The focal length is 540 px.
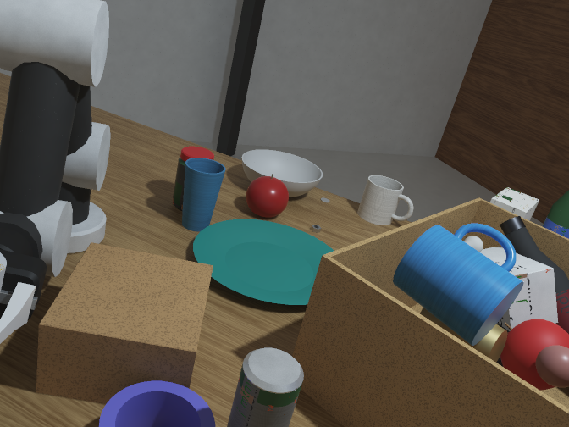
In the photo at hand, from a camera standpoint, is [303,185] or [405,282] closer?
[405,282]

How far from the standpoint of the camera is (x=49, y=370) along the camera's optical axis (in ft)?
1.725

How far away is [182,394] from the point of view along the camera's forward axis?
0.519 m

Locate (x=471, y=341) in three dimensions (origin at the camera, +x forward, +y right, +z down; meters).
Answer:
(0.559, 0.189, 0.130)

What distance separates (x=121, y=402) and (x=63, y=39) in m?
0.375

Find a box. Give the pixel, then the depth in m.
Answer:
(122,324), 0.529 m

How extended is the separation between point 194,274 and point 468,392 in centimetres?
31.9

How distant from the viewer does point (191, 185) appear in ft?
2.862

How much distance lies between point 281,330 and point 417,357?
24.4cm

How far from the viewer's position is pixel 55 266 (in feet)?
2.125

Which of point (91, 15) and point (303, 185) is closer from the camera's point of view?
point (91, 15)

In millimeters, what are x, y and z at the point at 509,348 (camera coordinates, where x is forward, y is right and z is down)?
(627, 255, 154)

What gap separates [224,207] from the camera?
3.345ft

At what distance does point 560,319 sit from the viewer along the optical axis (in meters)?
0.728

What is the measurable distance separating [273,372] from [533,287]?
0.398m

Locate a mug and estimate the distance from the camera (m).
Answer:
(459,280), 0.555 m

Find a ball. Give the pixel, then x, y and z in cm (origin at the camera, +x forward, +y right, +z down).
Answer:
(559, 366), at (55.9, 27.8, 15.5)

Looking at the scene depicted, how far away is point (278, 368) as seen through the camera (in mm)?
455

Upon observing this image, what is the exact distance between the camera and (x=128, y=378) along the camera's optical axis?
0.531 m
